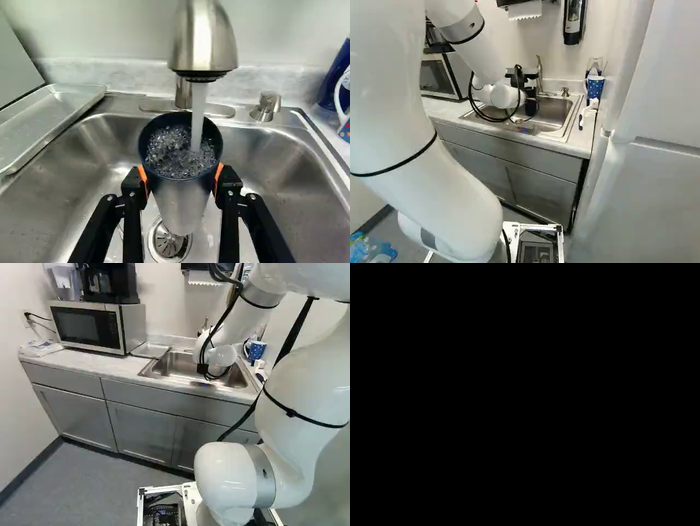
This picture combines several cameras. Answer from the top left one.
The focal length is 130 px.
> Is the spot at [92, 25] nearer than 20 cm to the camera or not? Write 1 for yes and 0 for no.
0
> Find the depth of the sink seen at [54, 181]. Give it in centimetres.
29.4 cm
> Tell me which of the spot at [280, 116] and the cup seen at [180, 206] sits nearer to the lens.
the cup seen at [180, 206]
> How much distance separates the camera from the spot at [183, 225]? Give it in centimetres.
14.7 cm
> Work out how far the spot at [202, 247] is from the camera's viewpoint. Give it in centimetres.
31.5 cm
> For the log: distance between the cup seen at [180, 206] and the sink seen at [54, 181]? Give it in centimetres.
34.2 cm
